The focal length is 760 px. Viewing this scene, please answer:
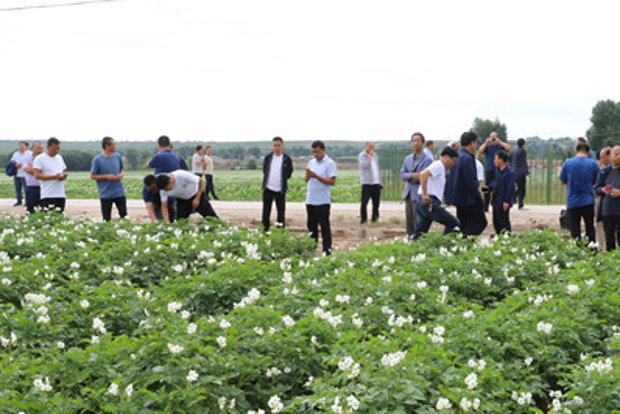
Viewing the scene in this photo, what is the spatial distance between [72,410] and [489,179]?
42.3 ft

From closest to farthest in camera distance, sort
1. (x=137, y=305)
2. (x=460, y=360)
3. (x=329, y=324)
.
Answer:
(x=460, y=360) → (x=329, y=324) → (x=137, y=305)

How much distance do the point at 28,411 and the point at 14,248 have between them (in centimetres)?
751

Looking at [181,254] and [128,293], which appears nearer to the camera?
[128,293]

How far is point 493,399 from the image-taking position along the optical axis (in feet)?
15.7

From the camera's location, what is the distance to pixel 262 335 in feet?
20.1

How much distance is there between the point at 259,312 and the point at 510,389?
2.51 m

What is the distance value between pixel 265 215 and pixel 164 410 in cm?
1077

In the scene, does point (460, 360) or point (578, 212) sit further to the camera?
point (578, 212)

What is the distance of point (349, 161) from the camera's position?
73138 mm

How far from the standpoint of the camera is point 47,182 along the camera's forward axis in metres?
17.5

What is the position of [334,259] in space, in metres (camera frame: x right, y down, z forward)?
(0.35, 0.73, 10.66)

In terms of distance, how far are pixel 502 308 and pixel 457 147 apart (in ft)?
23.4

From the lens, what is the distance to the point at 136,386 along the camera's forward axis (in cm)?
521

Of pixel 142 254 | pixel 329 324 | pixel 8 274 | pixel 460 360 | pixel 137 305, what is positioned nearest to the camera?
pixel 460 360

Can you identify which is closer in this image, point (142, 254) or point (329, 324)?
point (329, 324)

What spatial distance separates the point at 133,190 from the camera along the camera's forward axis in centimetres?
5091

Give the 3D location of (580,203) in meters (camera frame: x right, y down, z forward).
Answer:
(4.75, -0.08, 12.96)

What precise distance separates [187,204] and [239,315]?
29.1 feet

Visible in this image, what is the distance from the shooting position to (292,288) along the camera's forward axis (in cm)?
833

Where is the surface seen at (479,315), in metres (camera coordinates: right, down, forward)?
(1.57, 1.01, 6.93)

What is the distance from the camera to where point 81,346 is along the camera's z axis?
7.29 metres

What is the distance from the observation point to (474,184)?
494 inches
